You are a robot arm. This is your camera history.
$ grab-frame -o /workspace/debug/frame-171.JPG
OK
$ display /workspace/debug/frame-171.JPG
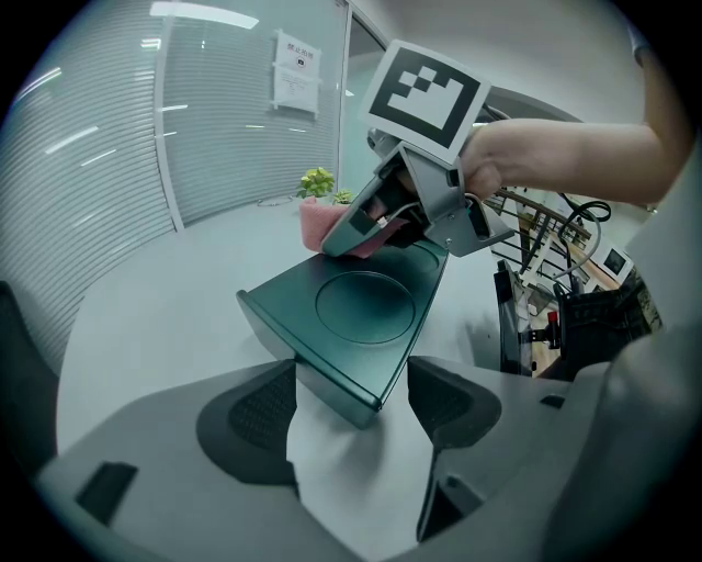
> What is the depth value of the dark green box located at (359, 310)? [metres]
Around 0.113 meters.
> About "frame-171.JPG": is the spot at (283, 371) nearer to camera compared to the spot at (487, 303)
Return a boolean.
True
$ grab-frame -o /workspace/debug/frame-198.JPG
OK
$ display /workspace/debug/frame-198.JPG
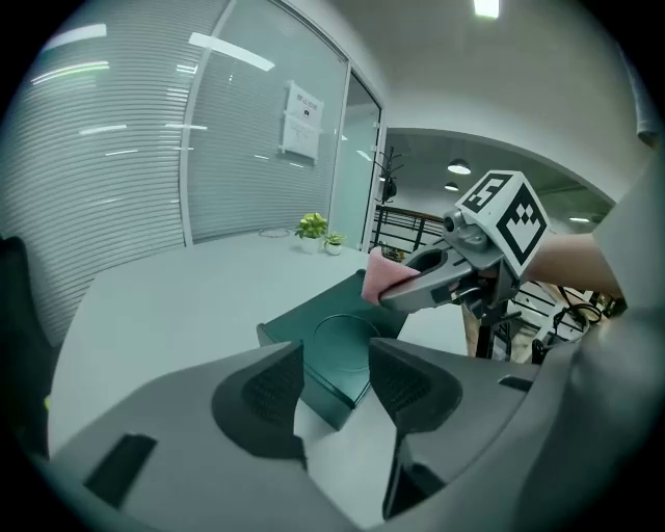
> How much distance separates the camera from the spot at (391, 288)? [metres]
Looks like 0.170 meters.
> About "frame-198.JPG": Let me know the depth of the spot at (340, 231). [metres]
1.781 meters.
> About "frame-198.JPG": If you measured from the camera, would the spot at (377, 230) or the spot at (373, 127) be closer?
The spot at (373, 127) is closest.
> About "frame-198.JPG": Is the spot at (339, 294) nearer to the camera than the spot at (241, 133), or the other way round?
The spot at (339, 294) is closer to the camera.
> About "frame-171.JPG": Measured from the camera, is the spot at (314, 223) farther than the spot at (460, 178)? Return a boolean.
True
